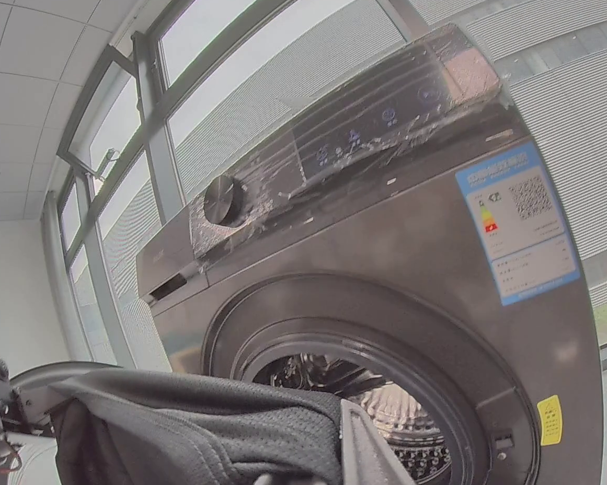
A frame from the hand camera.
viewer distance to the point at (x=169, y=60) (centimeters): 162
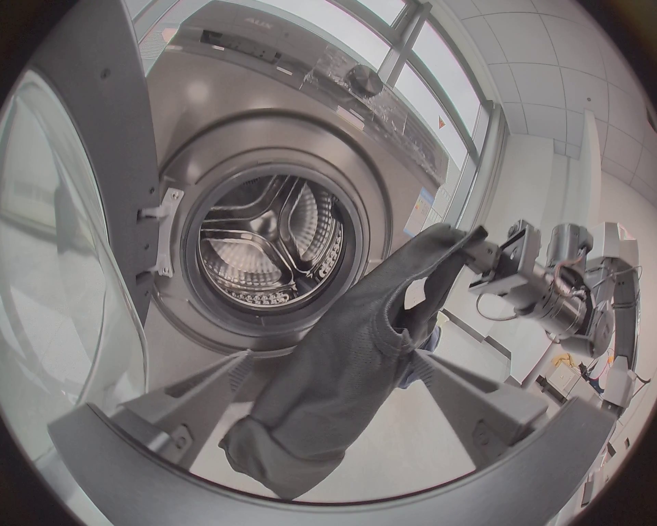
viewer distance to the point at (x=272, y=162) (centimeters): 22
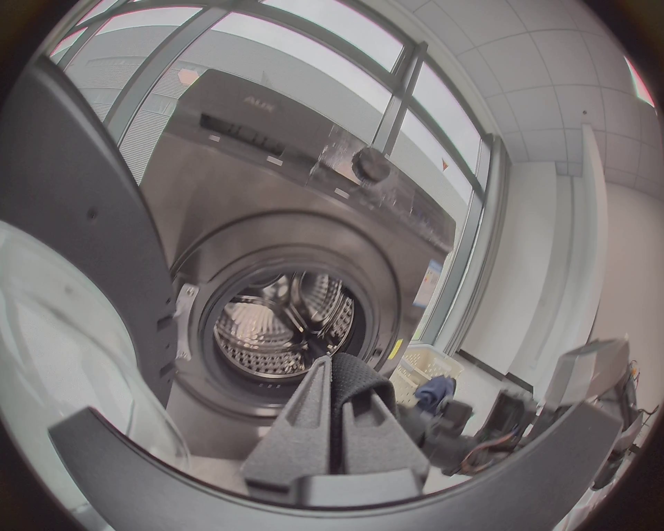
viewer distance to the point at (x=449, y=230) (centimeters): 37
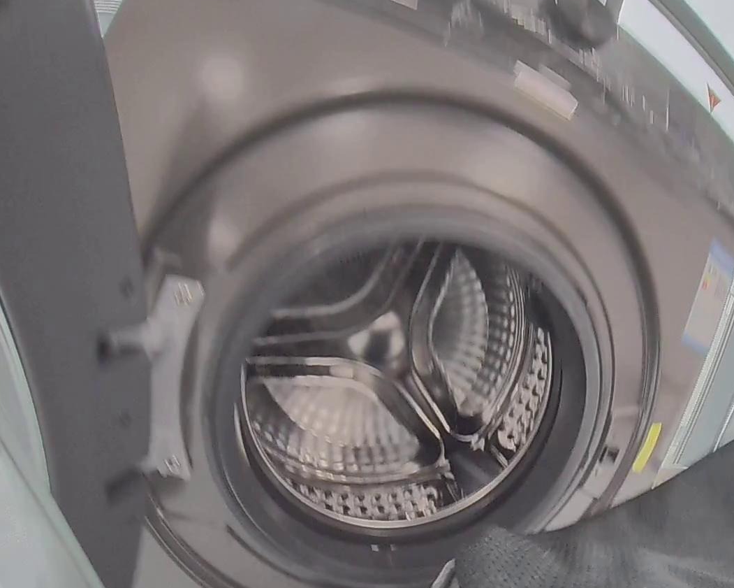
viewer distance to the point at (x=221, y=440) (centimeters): 24
